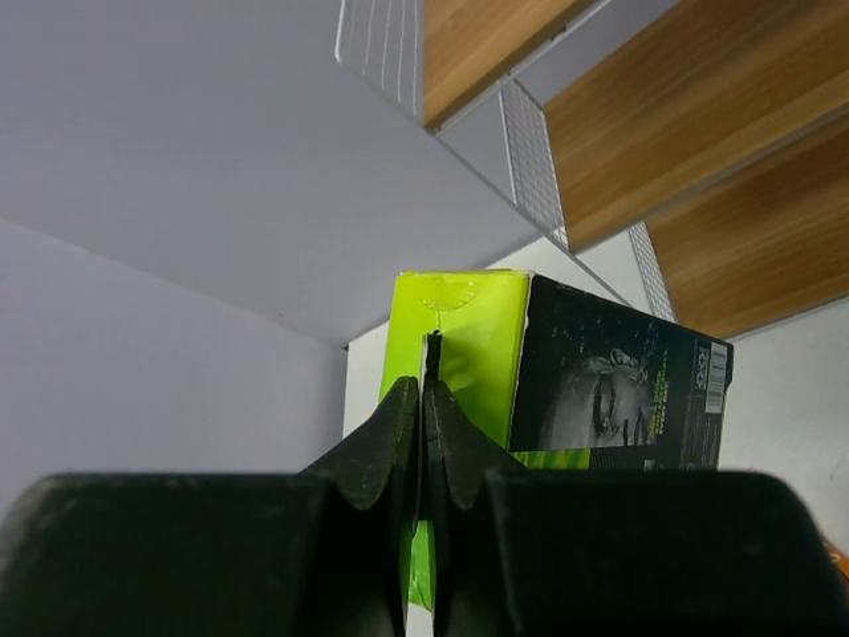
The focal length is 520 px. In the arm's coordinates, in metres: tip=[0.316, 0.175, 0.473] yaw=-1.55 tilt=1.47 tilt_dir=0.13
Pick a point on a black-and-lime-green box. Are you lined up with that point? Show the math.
Black-and-lime-green box: at (579, 381)
Spot straight below the gripper: (717, 500)
Offset right in the image ~ 0.026 m (measured parallel to the ground, though from here the point appears left of the landing spot)
Offset up in the image ~ 0.007 m
Image right, in the arm's axes = (cos(yaw), sin(yaw)) = (cos(-1.55), sin(-1.55)) = (0.021, -1.000)
Image up, in the arm's axes = (-sin(yaw), cos(yaw)) = (1.000, 0.021)
Move = offset right * image right + offset up * image up = 0.026 * (0.021, -1.000) + 0.007 * (1.000, 0.021) = (0.008, -0.026) m
Goal = tip + move = (0.316, 0.175) + (0.008, -0.026) = (0.324, 0.149) m
Distance to move = sqrt(0.008**2 + (-0.026)**2) = 0.027 m
Lined up (within 0.02 m)? 0.027 >= 0.02, so no
